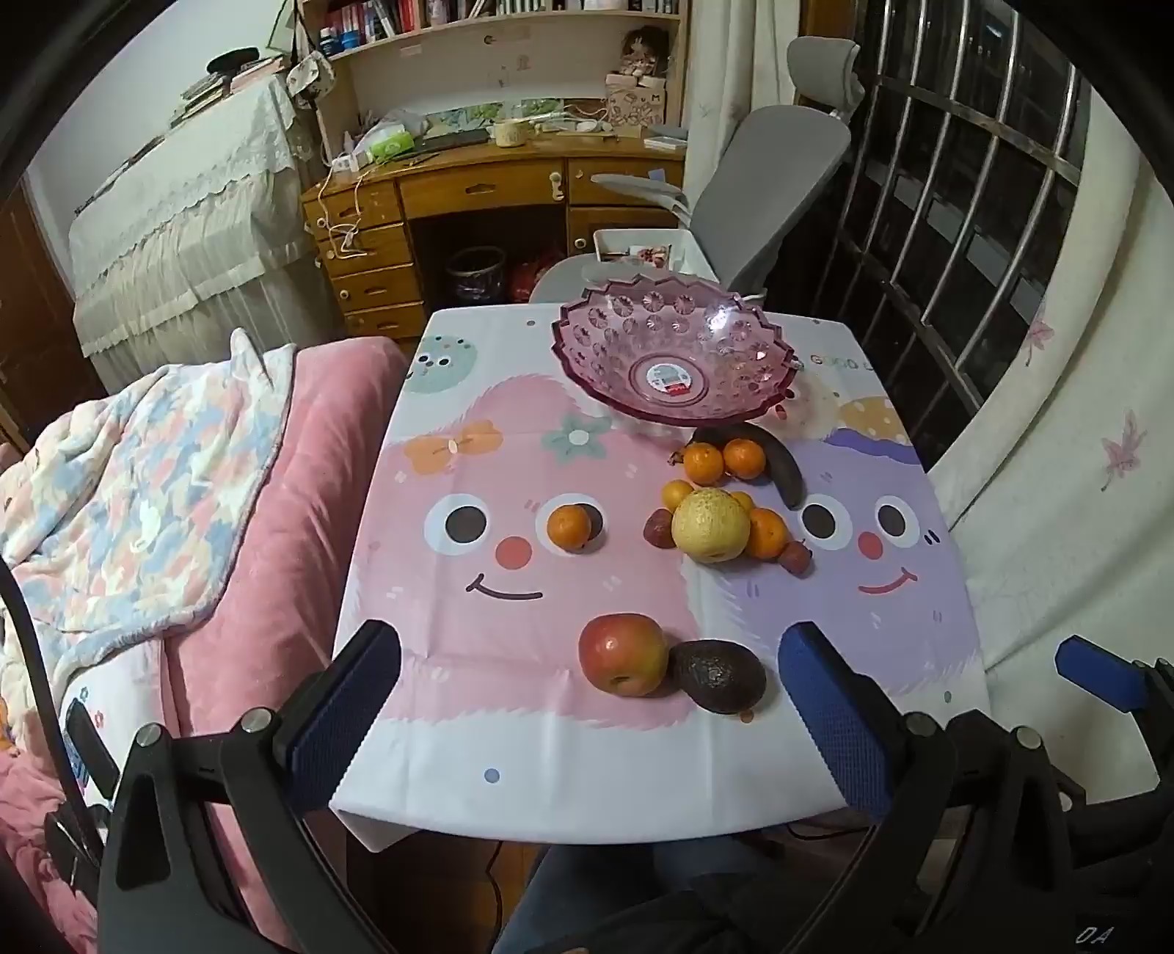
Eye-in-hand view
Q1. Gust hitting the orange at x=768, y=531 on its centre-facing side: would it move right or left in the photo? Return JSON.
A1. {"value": "right"}

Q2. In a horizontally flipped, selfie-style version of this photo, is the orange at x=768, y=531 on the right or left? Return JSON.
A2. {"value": "left"}

